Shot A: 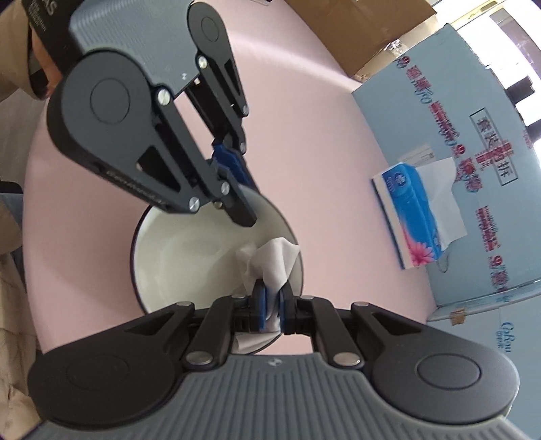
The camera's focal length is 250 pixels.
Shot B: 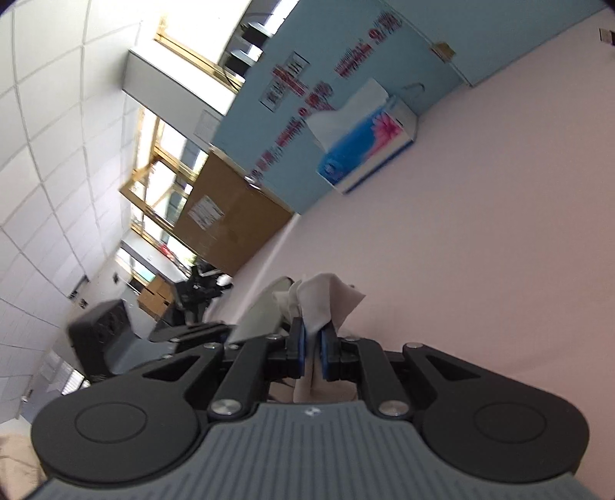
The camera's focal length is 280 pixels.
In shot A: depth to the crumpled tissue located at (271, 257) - 13.2 centimetres
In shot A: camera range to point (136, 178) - 8.3 centimetres
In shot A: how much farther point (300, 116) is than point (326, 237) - 5.2 centimetres
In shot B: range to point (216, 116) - 266.3 centimetres
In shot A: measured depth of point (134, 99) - 7.6 centimetres
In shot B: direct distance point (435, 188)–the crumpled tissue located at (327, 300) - 23.8 centimetres
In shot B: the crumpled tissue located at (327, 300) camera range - 12.5 centimetres
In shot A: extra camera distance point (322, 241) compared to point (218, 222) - 10.5 centimetres
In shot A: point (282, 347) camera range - 20.2 centimetres
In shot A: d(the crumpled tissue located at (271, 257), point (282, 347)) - 11.6 centimetres
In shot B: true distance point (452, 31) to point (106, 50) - 338.3 centimetres
